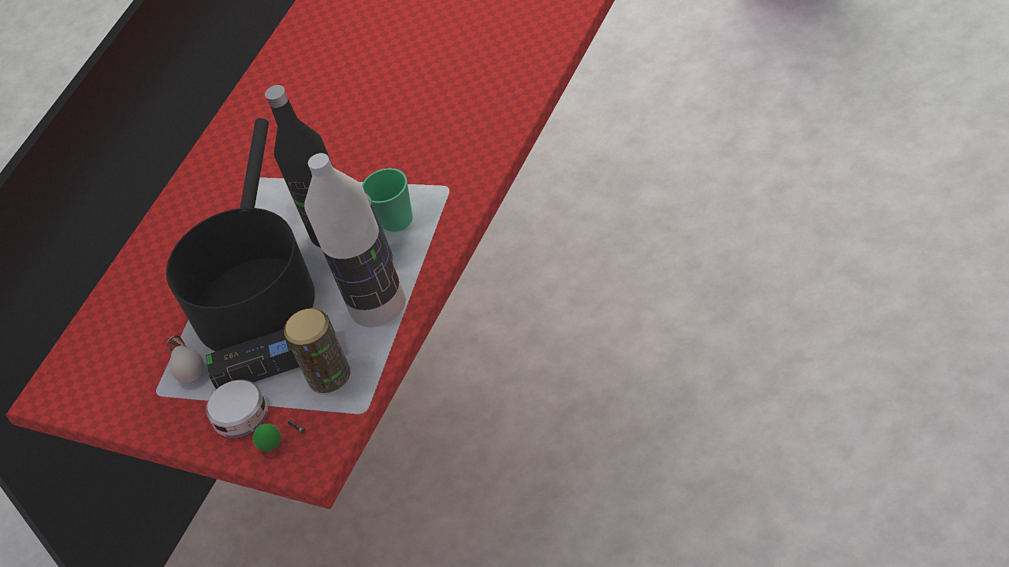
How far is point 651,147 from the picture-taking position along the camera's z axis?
391.2 cm

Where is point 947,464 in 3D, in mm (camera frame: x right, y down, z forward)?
(773, 316, 3244)

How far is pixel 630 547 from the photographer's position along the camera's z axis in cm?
327.2

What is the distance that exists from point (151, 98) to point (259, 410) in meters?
0.751

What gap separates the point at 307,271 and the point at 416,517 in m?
0.764

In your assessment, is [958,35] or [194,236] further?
[958,35]

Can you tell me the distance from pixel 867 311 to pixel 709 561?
0.611m

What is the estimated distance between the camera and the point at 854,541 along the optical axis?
10.443ft

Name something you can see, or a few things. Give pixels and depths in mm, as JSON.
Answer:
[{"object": "bulb", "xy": [184, 361], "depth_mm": 2740}]

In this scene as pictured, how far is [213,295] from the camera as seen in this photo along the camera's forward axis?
2.878 meters

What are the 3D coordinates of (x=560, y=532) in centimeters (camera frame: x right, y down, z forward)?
(9.9, 44.7, 332.5)

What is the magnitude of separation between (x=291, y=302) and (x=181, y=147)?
2.091ft

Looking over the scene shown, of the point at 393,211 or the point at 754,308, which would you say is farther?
the point at 754,308

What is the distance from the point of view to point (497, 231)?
12.624 ft

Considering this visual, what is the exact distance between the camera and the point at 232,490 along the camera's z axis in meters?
3.551

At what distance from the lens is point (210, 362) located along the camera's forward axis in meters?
2.735

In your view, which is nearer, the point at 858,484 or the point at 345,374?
the point at 345,374

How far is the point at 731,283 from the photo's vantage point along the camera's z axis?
3620 millimetres
